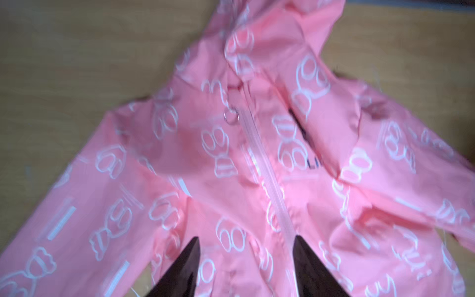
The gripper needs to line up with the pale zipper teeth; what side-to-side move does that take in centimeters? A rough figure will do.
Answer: right: 4
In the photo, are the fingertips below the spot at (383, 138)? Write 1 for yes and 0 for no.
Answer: 1
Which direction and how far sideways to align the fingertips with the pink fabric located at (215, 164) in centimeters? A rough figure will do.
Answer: left: 3
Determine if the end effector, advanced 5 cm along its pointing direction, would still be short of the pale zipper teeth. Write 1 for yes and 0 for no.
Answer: 1
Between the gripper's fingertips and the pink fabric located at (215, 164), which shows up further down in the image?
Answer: the gripper's fingertips
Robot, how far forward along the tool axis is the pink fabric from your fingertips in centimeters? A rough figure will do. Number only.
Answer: 12
